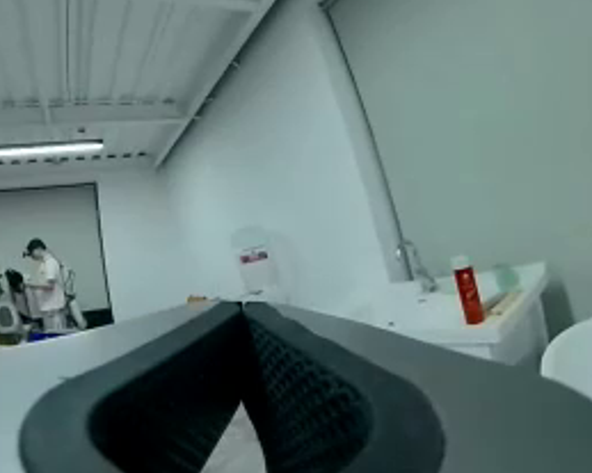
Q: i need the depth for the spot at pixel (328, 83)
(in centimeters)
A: The camera is 192.3 cm from the spot at pixel (328, 83).
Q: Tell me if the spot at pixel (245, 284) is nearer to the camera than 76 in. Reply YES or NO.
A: NO
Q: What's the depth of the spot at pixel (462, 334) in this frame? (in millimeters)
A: The camera is 1023 mm from the spot at pixel (462, 334).
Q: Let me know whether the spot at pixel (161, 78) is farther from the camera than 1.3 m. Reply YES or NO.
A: YES
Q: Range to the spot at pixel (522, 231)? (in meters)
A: It's about 1.421 m away.
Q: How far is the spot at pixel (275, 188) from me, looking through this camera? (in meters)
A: The depth is 2.627 m.
